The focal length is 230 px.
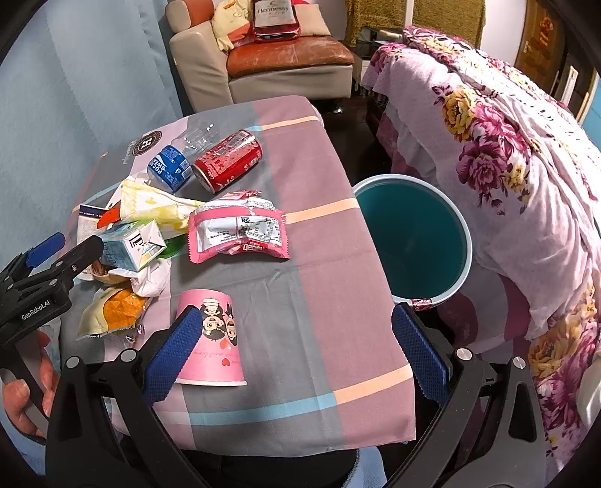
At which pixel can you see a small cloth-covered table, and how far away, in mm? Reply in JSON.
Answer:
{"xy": [322, 240], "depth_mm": 264}

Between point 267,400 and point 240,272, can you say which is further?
point 240,272

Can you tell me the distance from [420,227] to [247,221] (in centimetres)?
34.2

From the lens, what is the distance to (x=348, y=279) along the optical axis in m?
0.240

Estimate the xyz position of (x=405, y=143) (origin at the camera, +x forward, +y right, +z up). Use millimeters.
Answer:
(561, 309, 279)

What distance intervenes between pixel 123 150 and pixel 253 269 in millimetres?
490

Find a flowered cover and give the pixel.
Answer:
[506, 150]

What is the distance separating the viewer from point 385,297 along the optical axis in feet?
0.750

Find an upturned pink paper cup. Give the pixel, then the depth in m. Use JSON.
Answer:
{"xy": [209, 338], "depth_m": 0.167}

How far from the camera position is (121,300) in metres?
0.196

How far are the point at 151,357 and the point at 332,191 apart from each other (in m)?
0.275

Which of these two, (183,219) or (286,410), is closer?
(286,410)

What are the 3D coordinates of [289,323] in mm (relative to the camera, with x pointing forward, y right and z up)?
(222, -7, -82)

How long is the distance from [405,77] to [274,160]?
486 millimetres

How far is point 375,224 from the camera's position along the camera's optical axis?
45.8 cm

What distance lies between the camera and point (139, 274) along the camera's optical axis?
7.58 inches

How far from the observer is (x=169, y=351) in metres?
0.076

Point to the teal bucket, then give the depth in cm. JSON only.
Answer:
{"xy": [413, 240], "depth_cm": 43.5}

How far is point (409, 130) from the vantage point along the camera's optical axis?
1.720 feet

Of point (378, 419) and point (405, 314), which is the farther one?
point (378, 419)

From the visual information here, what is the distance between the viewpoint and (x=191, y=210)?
281 millimetres
